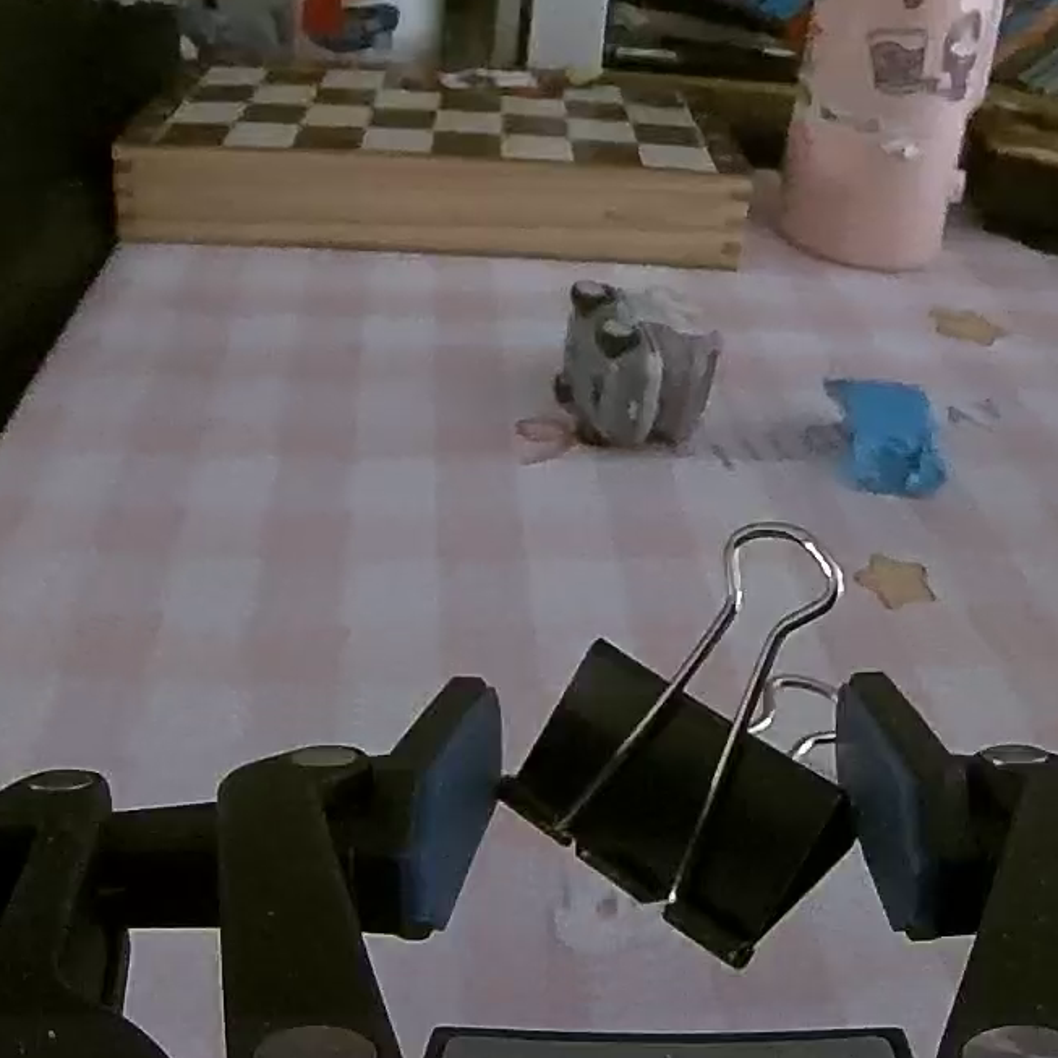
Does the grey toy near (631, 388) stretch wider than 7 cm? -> No.
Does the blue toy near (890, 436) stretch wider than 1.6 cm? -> Yes.
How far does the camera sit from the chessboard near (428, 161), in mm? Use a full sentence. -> The chessboard near (428, 161) appears at a camera distance of 505 mm.
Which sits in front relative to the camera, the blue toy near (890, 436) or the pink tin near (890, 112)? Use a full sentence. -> Looking at the blue toy near (890, 436) and the pink tin near (890, 112), what sits nearer the lens is the blue toy.
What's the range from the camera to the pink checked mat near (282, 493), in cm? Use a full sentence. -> The pink checked mat near (282, 493) is at a depth of 36.5 cm.
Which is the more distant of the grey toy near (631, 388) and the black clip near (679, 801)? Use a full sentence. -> Between the grey toy near (631, 388) and the black clip near (679, 801), the greater distance from the camera belongs to the grey toy.
